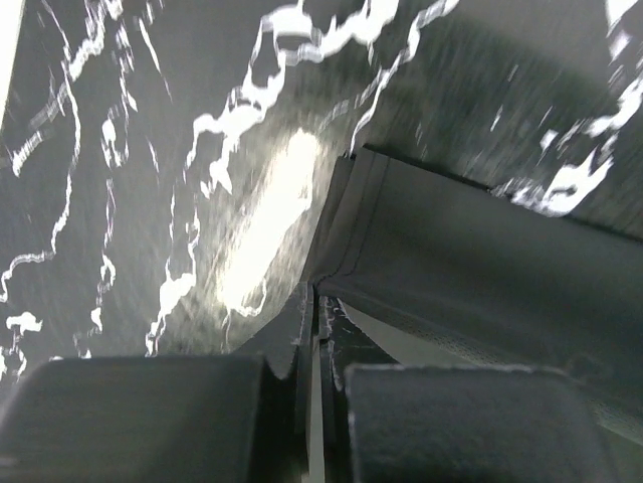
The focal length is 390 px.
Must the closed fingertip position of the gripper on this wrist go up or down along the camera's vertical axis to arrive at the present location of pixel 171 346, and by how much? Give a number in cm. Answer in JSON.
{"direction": "down", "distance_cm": 3.8}

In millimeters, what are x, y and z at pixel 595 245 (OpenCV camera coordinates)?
(116, 0, 166)

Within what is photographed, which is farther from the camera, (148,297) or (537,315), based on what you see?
(148,297)

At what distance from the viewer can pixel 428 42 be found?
6.03 inches

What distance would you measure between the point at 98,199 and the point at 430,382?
0.204 meters

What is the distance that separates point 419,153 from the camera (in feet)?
0.547

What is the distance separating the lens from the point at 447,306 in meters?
0.178

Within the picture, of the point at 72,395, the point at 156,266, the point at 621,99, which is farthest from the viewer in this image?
the point at 156,266

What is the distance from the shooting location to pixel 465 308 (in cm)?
17.7

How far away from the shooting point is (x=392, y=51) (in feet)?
0.512

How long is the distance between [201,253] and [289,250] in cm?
4.6

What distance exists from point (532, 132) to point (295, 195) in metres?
0.103

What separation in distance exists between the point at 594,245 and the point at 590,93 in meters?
0.062

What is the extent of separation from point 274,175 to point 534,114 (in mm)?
111

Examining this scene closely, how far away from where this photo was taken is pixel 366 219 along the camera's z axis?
179 millimetres

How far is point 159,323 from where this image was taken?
215 millimetres

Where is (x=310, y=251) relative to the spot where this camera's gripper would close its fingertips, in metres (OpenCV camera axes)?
(-0.004, -0.017, 0.038)

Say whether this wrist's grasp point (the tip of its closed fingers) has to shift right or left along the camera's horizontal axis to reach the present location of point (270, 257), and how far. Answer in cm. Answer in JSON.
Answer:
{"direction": "left", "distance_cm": 2.4}

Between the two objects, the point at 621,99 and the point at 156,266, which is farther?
the point at 156,266

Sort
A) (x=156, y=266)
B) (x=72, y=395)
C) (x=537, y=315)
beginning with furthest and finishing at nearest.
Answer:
1. (x=156, y=266)
2. (x=537, y=315)
3. (x=72, y=395)

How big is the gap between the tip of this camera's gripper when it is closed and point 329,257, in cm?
4.0

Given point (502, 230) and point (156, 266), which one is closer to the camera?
point (502, 230)

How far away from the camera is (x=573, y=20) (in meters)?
0.144

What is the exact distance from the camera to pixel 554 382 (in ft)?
0.108

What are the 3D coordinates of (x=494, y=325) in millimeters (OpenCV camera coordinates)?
(78, 36, 176)

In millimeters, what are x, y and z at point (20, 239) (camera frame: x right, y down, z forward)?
(-165, -3, 212)

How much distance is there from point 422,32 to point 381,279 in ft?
0.341
